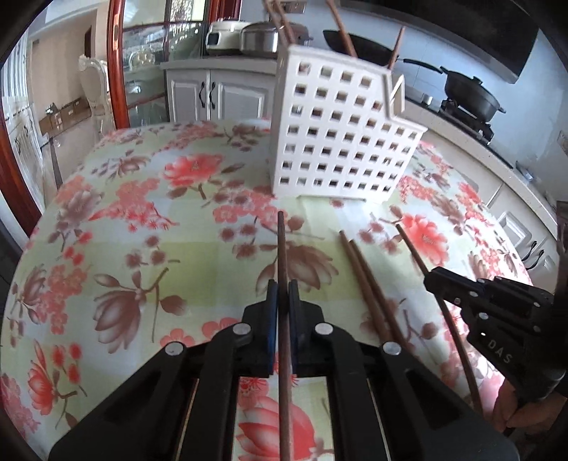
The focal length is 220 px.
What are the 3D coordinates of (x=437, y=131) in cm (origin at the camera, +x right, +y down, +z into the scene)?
(40.0, -26.5, 41.8)

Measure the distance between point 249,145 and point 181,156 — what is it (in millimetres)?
99

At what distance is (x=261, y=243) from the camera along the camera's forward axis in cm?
18.6

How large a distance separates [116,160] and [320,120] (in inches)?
11.81

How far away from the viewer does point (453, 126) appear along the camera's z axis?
39.0 cm

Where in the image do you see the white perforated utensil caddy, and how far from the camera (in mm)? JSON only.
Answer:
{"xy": [340, 131], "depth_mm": 171}

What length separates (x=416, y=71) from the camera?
2.280ft

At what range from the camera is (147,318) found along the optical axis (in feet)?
0.417

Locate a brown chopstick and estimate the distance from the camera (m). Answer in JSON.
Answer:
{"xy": [282, 244], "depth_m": 0.155}

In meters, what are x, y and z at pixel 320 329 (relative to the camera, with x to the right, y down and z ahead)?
(0.014, 0.035, 0.073)

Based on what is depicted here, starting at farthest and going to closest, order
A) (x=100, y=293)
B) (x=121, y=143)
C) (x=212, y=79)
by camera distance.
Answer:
(x=212, y=79) > (x=121, y=143) > (x=100, y=293)

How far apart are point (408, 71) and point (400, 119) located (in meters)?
1.018

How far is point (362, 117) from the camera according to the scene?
0.527ft

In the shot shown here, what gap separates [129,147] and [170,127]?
0.089 m

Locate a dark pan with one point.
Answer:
(472, 94)

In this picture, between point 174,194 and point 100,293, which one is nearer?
point 100,293

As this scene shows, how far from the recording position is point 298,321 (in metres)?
0.080

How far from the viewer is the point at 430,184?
1.045ft

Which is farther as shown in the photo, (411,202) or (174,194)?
(411,202)

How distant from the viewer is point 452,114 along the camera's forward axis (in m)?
0.499
